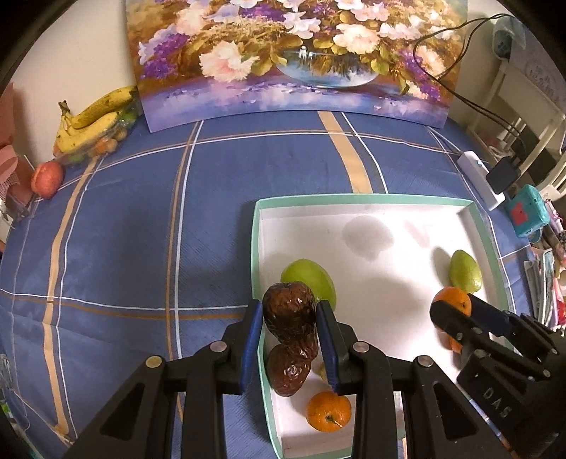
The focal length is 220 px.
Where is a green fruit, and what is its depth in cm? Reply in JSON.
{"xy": [305, 271], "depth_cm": 15.9}
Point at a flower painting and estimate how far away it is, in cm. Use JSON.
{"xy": [203, 77], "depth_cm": 23.6}
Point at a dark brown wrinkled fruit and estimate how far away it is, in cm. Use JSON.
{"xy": [287, 370], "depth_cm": 12.8}
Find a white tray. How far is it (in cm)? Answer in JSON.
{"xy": [386, 249], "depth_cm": 21.0}
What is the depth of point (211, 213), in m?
0.219
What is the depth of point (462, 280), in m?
0.171
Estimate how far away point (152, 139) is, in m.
0.279
